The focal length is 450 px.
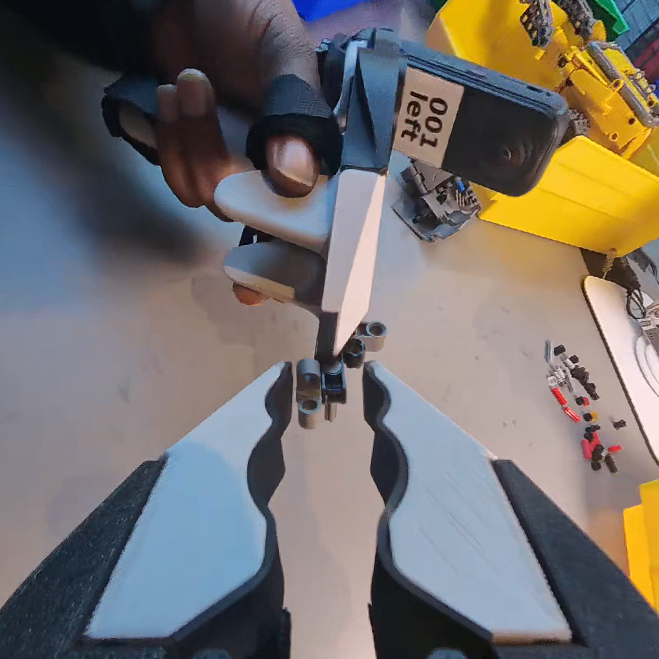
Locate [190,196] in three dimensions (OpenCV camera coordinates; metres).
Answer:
(-0.063, -0.057, 0.222)

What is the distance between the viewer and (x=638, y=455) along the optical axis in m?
0.40

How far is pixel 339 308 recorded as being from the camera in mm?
148

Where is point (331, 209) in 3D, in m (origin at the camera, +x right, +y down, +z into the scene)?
(0.001, -0.039, 0.168)

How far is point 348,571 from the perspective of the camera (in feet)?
0.68

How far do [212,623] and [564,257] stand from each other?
545 mm

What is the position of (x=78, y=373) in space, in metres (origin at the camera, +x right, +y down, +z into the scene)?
(-0.108, 0.021, 0.197)

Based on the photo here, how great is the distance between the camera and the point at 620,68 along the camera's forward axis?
1.547 feet

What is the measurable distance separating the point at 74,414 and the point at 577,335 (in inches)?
17.03

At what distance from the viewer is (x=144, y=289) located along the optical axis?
23.6 centimetres

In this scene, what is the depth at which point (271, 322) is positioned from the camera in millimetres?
265

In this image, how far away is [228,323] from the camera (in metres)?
0.25

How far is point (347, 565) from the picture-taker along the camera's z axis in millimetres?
208

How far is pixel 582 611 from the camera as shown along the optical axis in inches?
2.31
